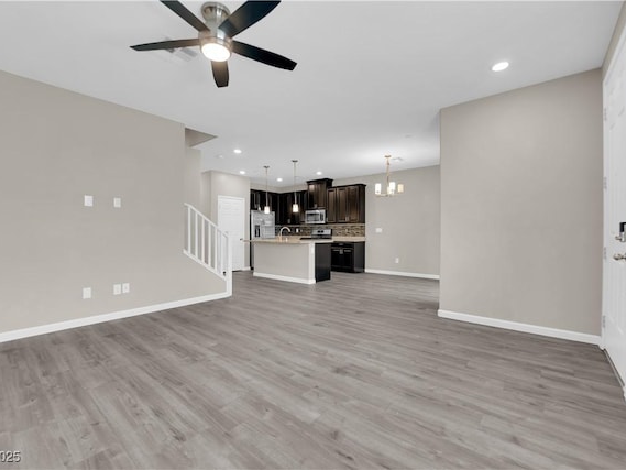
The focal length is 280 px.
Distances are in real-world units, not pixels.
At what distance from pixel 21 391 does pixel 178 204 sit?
8.96 feet

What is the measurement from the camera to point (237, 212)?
7883mm

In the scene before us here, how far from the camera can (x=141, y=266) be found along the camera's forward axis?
12.3ft

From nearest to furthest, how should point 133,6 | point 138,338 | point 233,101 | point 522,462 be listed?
1. point 522,462
2. point 133,6
3. point 138,338
4. point 233,101

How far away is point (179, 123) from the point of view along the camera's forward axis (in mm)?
4108

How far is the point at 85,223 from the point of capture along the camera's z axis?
3275 millimetres

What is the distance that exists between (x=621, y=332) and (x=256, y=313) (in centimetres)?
356

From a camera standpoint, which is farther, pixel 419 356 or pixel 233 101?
pixel 233 101

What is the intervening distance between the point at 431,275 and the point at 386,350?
4.79 metres

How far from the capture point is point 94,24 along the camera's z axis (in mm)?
2167

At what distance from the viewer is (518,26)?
2192 millimetres

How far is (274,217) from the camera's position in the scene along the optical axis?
9400 millimetres

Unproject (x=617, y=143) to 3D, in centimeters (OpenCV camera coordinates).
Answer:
(252, -76, 231)

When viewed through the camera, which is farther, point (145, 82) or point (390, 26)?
point (145, 82)

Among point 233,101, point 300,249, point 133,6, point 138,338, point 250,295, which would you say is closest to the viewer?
point 133,6

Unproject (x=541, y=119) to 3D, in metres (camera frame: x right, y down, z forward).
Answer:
(2.48, -1.25, 3.02)

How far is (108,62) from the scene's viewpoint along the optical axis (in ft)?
8.66

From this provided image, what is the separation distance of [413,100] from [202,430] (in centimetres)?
380

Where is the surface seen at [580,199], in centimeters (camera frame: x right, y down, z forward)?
(272, -36, 284)

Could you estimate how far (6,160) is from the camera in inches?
110

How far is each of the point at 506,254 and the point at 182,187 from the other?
444cm

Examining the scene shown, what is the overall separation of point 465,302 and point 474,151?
1874mm
